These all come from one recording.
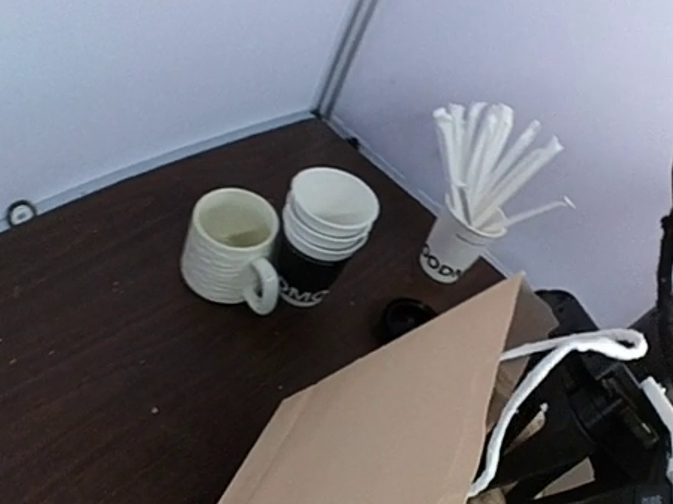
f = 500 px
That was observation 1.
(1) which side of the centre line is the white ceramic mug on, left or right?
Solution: left
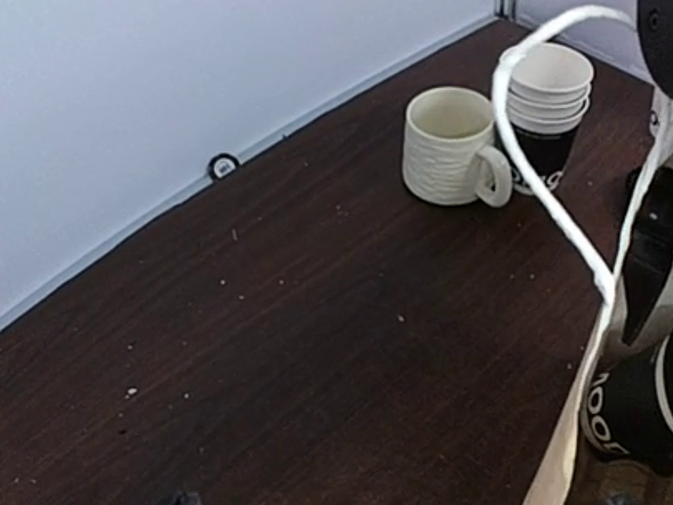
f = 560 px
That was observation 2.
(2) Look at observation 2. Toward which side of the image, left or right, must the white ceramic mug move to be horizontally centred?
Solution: left
